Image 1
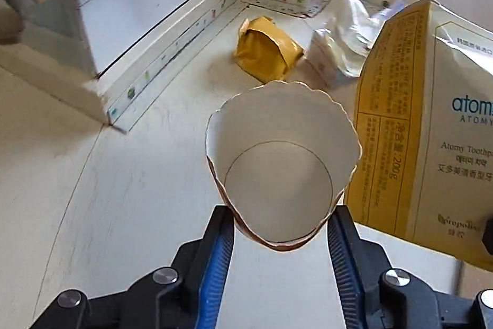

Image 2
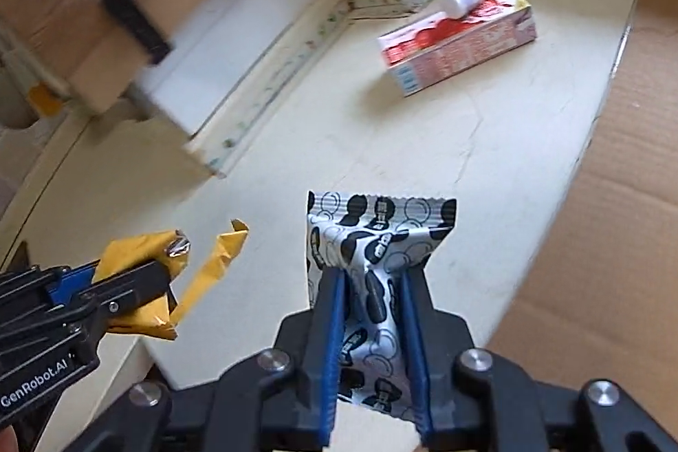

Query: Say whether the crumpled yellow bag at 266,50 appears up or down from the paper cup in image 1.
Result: Up.
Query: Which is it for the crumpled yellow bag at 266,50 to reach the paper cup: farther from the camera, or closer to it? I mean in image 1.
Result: Closer.
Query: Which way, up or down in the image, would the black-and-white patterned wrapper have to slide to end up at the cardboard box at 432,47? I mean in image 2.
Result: Up.
